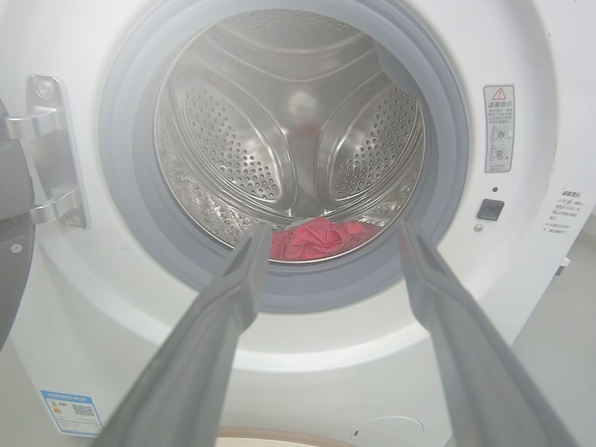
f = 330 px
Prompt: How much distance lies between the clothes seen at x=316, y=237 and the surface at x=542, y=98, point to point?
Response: 12.4 inches

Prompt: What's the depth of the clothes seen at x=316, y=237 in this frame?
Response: 18.5 inches

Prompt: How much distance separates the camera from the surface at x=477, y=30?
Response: 9.3 inches

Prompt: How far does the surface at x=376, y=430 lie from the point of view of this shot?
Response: 19.6 inches

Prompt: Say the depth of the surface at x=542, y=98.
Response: 9.8 inches

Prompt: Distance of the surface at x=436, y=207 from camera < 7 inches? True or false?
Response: false

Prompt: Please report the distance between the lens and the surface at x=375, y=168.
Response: 28.5 inches

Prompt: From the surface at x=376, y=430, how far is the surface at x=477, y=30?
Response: 21.4 inches

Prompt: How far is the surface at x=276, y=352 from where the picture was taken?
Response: 17.2 inches

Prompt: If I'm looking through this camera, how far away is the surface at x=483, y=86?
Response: 10.1 inches

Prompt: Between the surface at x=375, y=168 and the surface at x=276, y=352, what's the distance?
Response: 18.0 inches

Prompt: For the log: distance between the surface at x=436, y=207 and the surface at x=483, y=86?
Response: 4.8 inches

